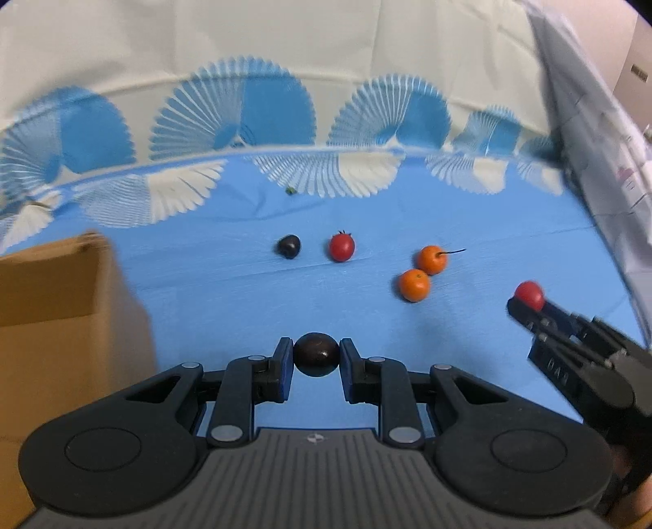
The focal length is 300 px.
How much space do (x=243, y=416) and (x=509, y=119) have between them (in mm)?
809

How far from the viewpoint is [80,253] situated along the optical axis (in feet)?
0.592

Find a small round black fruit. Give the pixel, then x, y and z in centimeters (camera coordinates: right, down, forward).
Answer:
(289, 246), at (-3.2, -2.9, 34.1)

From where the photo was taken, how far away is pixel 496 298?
36.0 cm

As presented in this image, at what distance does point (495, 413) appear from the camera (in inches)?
2.41

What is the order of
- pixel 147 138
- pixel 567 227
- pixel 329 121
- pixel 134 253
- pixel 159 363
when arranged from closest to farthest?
pixel 159 363 → pixel 134 253 → pixel 147 138 → pixel 329 121 → pixel 567 227

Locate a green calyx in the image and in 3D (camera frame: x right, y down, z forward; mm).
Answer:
[291, 191], at (-38, -115, 417)

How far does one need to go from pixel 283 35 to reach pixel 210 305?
390mm

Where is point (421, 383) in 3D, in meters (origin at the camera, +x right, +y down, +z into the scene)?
(0.035, 0.038, 0.094)

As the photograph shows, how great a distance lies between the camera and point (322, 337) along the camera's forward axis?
13.5cm

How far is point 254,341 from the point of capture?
0.946 feet

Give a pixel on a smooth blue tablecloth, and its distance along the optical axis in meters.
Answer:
[228, 293], 0.315 meters

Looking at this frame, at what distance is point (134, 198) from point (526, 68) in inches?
34.21

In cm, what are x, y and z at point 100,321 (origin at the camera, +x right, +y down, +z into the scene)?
(-13.4, 3.0, 15.0)

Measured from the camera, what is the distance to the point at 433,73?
1.467ft

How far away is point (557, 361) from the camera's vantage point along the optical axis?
0.484ft

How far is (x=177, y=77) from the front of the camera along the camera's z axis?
32.9 centimetres

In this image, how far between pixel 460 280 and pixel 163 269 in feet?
1.215

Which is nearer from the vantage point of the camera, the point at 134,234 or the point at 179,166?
the point at 134,234

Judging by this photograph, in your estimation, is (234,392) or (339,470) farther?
(234,392)

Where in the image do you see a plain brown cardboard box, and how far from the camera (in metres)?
(61,293), 0.204 metres
